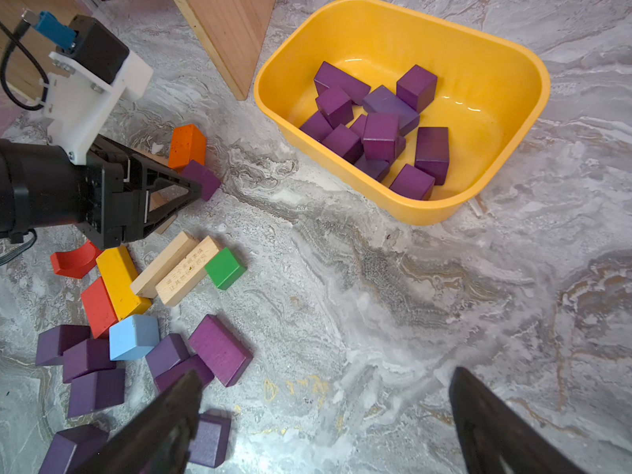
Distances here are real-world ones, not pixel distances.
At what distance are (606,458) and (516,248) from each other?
13.7 cm

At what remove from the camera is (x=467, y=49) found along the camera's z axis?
23.9cm

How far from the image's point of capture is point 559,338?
198mm

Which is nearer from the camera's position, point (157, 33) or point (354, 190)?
point (354, 190)

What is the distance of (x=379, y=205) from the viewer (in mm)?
256

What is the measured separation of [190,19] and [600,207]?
41.9cm

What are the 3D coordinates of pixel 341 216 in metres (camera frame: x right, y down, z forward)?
(0.026, -0.020, 0.276)

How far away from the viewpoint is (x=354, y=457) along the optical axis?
0.207 m

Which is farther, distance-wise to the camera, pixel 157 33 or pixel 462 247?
pixel 157 33

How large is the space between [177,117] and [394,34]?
0.313 meters

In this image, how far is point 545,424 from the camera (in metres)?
0.184

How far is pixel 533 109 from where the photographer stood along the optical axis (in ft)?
0.626

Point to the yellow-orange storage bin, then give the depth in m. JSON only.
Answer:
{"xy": [495, 81], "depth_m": 0.239}

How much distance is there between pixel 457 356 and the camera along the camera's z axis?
21.1 centimetres

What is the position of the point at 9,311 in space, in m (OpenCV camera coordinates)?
(-0.390, 0.088, 0.347)

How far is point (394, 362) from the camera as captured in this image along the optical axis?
22.1 cm

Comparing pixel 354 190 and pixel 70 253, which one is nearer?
pixel 354 190

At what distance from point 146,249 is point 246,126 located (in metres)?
0.190
